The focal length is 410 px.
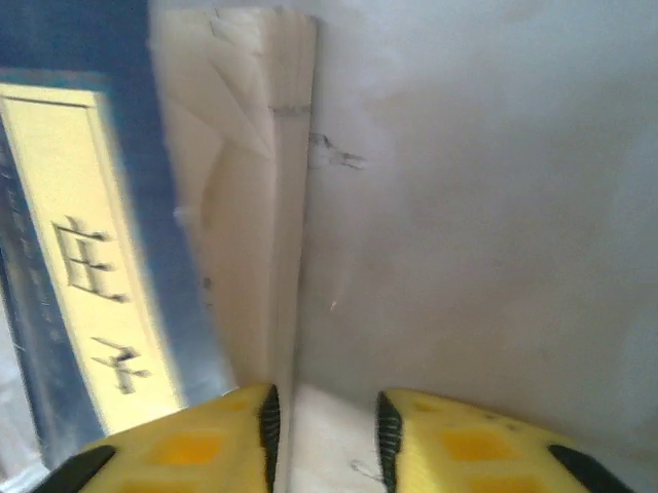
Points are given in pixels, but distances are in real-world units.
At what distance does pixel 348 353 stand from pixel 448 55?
6.1cm

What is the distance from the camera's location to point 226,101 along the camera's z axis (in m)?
0.075

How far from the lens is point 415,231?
0.242ft

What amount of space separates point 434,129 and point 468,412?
5.2 centimetres

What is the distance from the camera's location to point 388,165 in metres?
0.073

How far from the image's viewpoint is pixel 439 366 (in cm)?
7.9

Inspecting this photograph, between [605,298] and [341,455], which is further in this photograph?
[341,455]

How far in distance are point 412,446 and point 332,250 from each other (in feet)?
0.128

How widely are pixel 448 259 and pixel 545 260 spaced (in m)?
0.015

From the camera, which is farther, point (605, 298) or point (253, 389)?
point (253, 389)

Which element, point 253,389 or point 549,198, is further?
point 253,389

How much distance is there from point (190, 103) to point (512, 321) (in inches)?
2.83

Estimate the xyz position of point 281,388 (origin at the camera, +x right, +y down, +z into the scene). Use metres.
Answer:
(-0.012, 0.033, 0.098)

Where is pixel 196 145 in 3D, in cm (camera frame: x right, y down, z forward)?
(-2.6, -2.1, 8.0)

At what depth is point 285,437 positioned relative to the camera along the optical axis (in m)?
0.106

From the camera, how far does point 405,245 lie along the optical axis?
75mm

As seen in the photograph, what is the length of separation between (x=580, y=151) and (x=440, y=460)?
0.051 meters

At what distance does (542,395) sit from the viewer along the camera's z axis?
71 mm

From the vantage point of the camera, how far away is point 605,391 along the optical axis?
0.065 m

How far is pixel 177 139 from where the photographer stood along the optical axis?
8.1 centimetres

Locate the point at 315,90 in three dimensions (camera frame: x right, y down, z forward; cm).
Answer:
(-0.3, -3.0, 7.6)
